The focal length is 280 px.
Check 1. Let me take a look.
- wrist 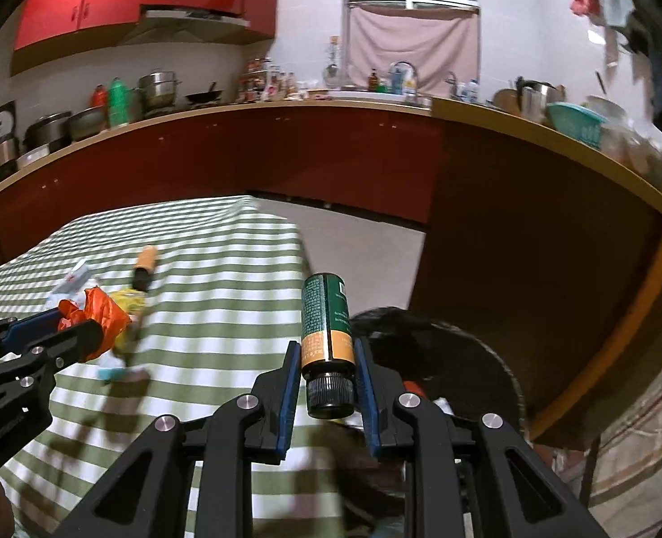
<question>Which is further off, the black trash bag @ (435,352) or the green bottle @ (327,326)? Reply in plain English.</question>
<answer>The black trash bag.</answer>
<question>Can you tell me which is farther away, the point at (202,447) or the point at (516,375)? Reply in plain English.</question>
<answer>The point at (516,375) sits farther back.</answer>
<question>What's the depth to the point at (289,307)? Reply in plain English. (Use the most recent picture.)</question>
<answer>It's roughly 8.8 inches from the lens.</answer>
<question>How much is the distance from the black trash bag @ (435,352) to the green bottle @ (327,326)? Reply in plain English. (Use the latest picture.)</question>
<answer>I'd say 9.7 inches.</answer>
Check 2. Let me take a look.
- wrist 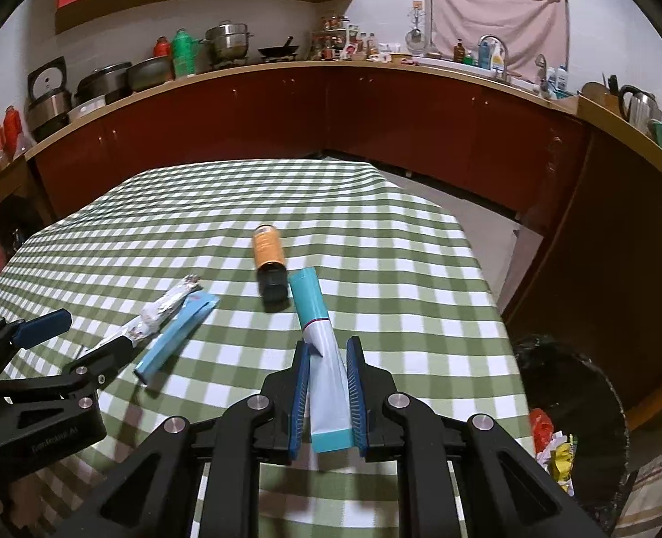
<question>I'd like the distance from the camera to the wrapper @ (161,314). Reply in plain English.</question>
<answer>6.5 inches, roughly.</answer>
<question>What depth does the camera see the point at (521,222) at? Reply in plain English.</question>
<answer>52.3 inches, roughly.</answer>
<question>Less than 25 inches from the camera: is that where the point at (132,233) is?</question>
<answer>yep</answer>
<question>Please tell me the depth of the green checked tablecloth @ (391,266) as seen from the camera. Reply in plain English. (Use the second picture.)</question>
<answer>Around 8.2 inches.</answer>
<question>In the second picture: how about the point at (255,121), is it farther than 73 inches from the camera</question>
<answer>nope</answer>
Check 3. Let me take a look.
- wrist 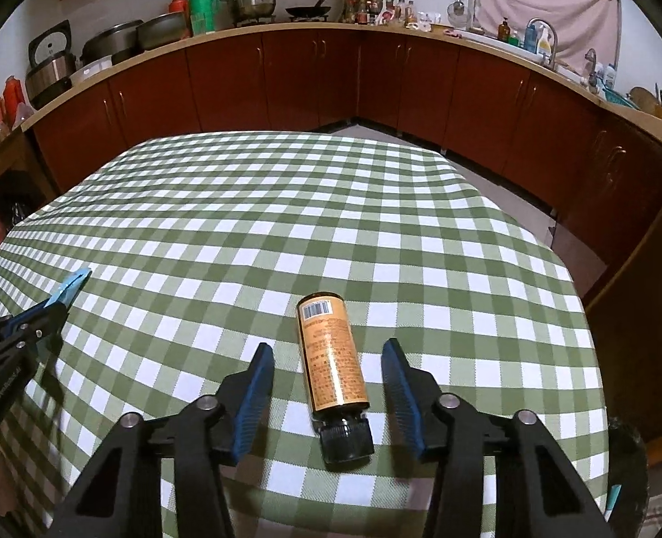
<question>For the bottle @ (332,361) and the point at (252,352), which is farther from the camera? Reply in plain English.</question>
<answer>The point at (252,352) is further.</answer>
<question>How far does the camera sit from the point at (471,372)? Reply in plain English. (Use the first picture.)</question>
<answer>11.2 inches or so.</answer>
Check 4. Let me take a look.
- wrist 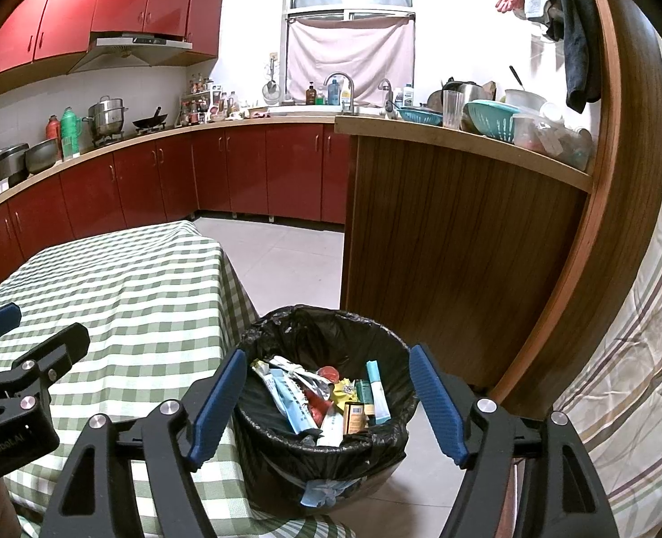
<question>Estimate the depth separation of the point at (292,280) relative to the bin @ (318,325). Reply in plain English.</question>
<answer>by 39.6 inches</answer>
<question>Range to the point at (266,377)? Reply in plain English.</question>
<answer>I'd estimate 12.5 inches.</answer>
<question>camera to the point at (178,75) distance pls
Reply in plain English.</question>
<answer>Estimated at 69.1 inches.</answer>
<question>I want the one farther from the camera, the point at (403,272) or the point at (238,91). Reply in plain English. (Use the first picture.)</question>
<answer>The point at (238,91).</answer>
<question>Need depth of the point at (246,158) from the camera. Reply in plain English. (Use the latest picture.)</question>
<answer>Depth: 67.5 inches.</answer>
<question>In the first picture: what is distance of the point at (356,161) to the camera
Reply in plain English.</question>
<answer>63.5 inches, roughly.</answer>
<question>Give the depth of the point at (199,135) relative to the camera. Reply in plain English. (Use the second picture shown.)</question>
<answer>Somewhere near 44.8 inches.</answer>
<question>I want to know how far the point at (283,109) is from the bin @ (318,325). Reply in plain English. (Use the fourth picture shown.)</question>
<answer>Around 82.5 inches.</answer>
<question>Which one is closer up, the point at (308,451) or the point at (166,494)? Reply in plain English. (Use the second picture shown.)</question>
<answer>The nearer one is the point at (166,494).</answer>
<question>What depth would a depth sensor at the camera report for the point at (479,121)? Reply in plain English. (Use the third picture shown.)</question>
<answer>Roughly 46.1 inches from the viewpoint.</answer>
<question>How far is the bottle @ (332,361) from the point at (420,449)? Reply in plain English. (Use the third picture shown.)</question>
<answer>roughly 1.9 inches</answer>
